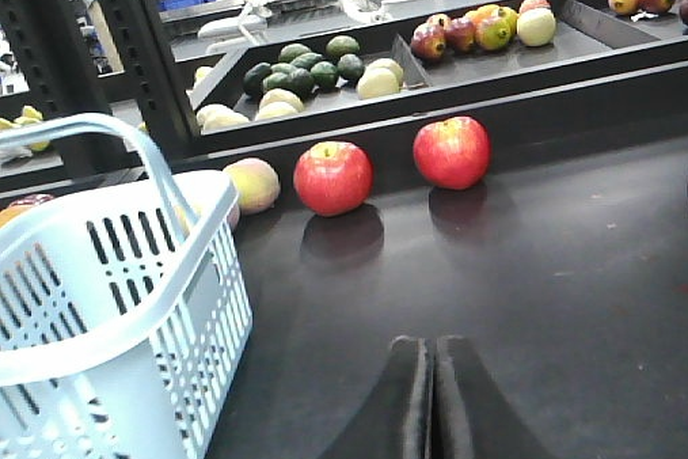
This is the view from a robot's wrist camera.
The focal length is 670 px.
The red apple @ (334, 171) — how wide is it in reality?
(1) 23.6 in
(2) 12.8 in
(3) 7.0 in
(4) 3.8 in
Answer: 4
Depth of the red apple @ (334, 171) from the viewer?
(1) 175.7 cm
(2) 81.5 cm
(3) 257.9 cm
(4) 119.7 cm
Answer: 2
